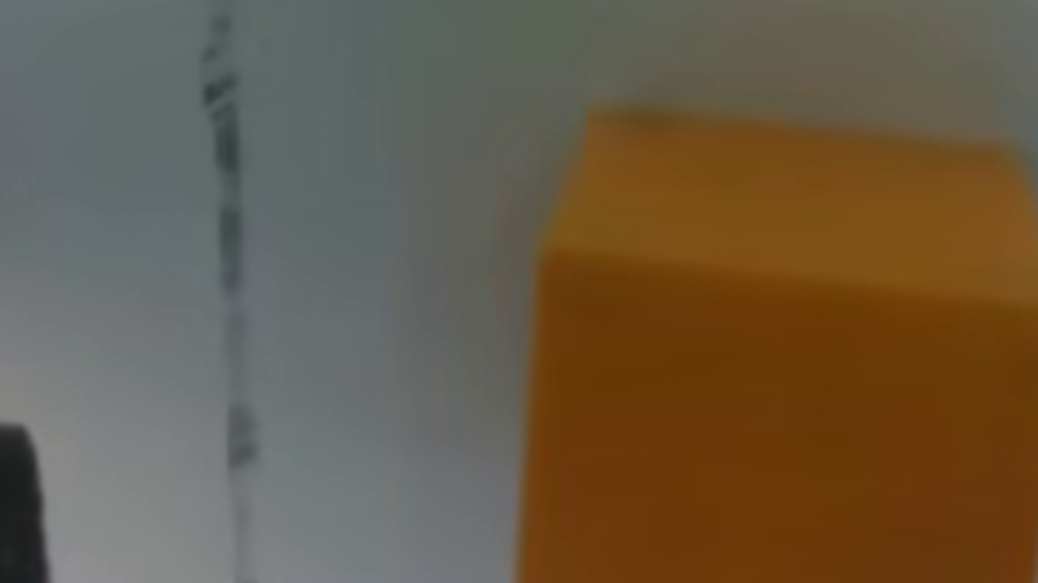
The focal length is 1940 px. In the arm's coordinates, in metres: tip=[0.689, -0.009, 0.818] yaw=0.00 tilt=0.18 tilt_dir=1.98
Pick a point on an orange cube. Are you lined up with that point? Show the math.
Orange cube: pixel (796, 440)
Spot straight below the gripper: (669, 361)
Error right in the image ≈ 0.010 m
Error up in the image ≈ -0.006 m
Image right, in the arm's axes = (cos(yaw), sin(yaw)) = (cos(0.00), sin(0.00)) = (1.000, 0.000)
Image up, in the arm's axes = (-sin(yaw), cos(yaw)) = (0.000, 1.000)
Move = error right * image right + error up * image up = 0.010 * (1.000, 0.000) + (-0.006) * (0.000, 1.000) = (0.010, -0.006) m
New position = tip + move = (0.689, -0.009) + (0.010, -0.006) = (0.699, -0.015) m
Length of the move = sqrt(0.010^2 + (-0.006)^2) = 0.012 m
Lined up (within 0.02 m)? 0.012 < 0.02, so yes
